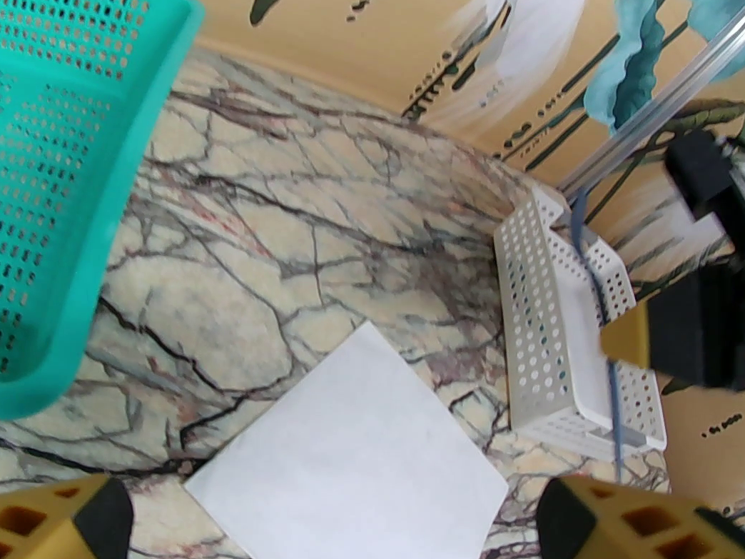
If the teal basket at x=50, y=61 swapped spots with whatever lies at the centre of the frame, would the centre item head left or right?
left
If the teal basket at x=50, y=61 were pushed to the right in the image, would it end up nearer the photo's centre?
yes
